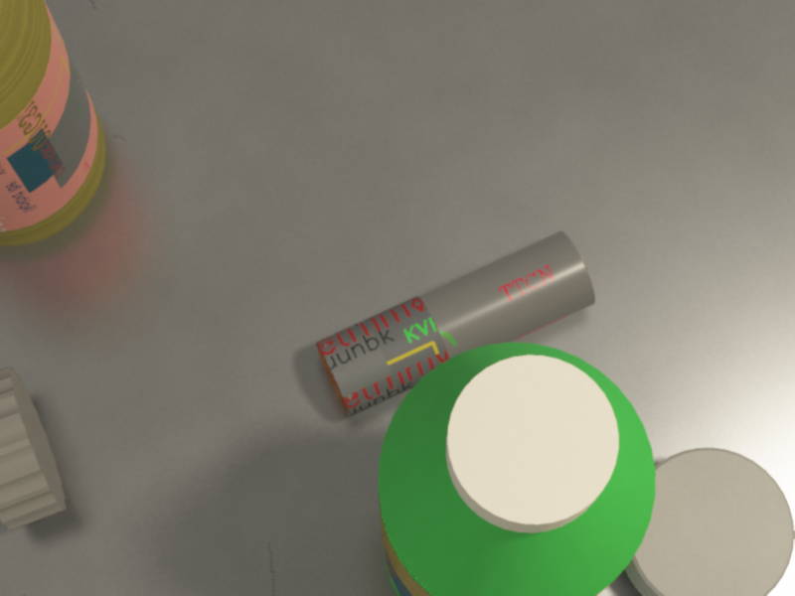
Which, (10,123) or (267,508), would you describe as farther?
(267,508)

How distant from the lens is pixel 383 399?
1.609 ft

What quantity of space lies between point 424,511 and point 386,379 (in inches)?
4.66

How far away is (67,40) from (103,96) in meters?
0.019

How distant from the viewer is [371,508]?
0.496 meters

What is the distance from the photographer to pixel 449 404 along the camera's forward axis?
36.7 cm

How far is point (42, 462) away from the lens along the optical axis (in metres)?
0.471

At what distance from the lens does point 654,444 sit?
50.0 cm

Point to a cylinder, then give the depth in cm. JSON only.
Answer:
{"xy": [714, 528], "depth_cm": 47.4}

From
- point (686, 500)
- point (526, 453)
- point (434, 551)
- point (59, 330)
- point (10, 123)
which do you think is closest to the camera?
point (526, 453)

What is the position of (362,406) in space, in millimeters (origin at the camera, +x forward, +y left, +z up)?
(488, 9, -27)

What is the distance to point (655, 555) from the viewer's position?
47.3cm

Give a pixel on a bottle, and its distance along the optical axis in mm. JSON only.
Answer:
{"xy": [514, 478], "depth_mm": 337}

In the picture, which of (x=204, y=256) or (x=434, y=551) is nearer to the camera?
(x=434, y=551)

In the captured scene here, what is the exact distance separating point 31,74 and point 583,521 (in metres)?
0.162

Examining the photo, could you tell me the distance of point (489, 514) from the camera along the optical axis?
0.338 meters

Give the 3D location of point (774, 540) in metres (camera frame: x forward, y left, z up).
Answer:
(0.474, -0.092, -0.060)

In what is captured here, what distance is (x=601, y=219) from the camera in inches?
20.22

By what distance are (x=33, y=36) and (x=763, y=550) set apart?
8.39 inches
